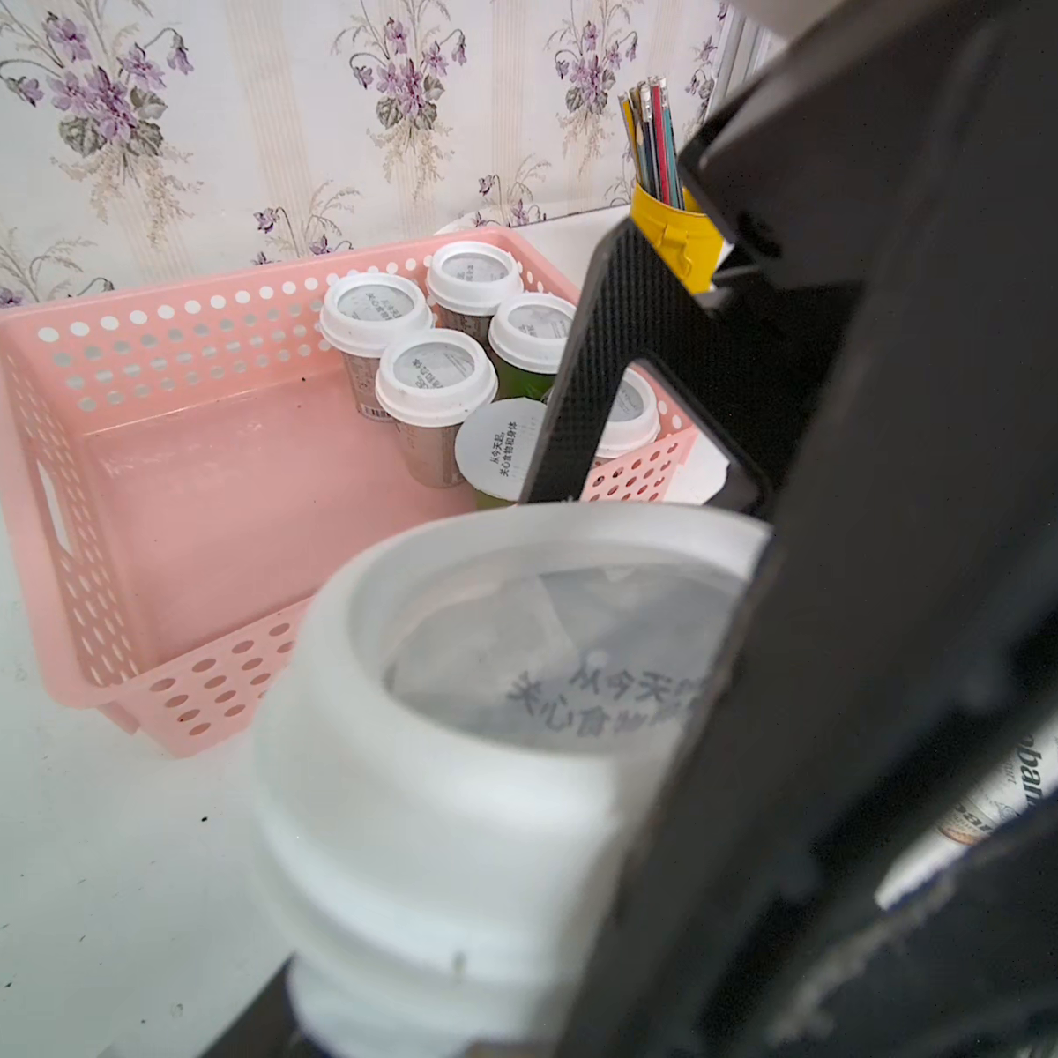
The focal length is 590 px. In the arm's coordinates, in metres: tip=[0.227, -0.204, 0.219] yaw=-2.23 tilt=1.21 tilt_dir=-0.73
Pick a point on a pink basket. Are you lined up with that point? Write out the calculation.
Pink basket: pixel (193, 468)
Spot straight below the gripper: (520, 1001)
Gap right in the image ≈ -0.235 m
Gap up in the image ≈ 0.254 m
Image right, in the arm's axes = (cos(yaw), sin(yaw)) = (cos(-2.23), sin(-2.23)) = (-0.612, -0.790)
Image up, in the arm's axes = (-sin(yaw), cos(yaw)) = (0.790, -0.612)
Move = gap right · image right + gap up · image up = -0.235 · (-0.612, -0.790) + 0.254 · (0.790, -0.612) = (0.344, 0.030) m
Target = tip + move = (0.227, -0.204) + (0.344, 0.030) = (0.571, -0.174) m
Distance to move = √(0.344² + 0.030²) = 0.345 m
Lined up (within 0.02 m)? 0.345 ≥ 0.02, so no
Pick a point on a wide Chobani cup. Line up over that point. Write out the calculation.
Wide Chobani cup: pixel (475, 280)
Spot straight below the gripper: (520, 1001)
Gap right in the image ≈ -0.077 m
Gap up in the image ≈ 0.393 m
Image right, in the arm's axes = (cos(yaw), sin(yaw)) = (cos(-2.23), sin(-2.23)) = (-0.612, -0.790)
Image up, in the arm's axes = (-sin(yaw), cos(yaw)) = (0.790, -0.612)
Move = gap right · image right + gap up · image up = -0.077 · (-0.612, -0.790) + 0.393 · (0.790, -0.612) = (0.358, -0.180) m
Target = tip + move = (0.227, -0.204) + (0.358, -0.180) = (0.585, -0.384) m
Distance to move = √(0.358² + (-0.180)²) = 0.401 m
Lined up before moving (within 0.02 m)? 0.401 ≥ 0.02, so no
